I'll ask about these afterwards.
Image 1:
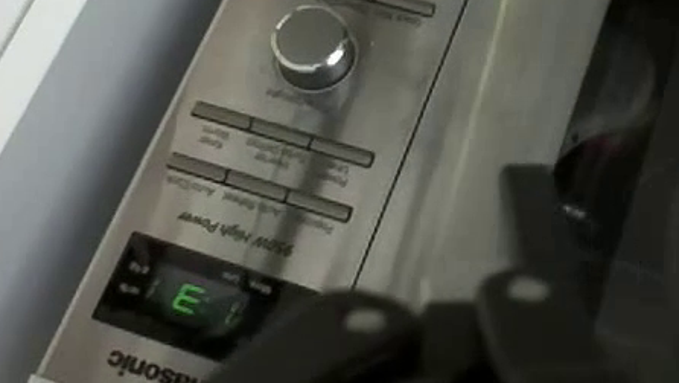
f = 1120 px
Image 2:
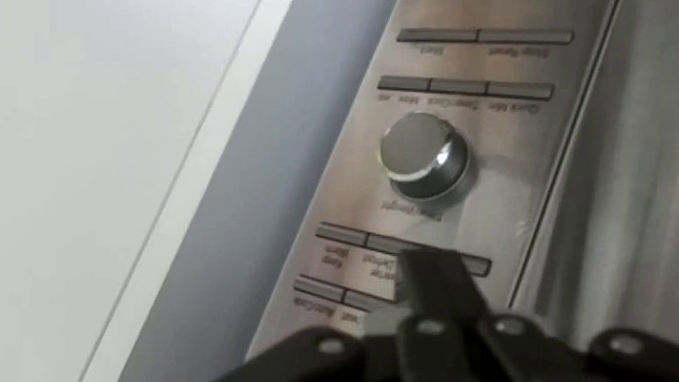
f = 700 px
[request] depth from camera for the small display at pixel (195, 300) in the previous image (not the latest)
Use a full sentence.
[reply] The distance between the lens and the small display at pixel (195, 300) in the previous image (not the latest) is 366mm.
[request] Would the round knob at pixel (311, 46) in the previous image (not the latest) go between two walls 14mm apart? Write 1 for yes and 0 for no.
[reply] 0
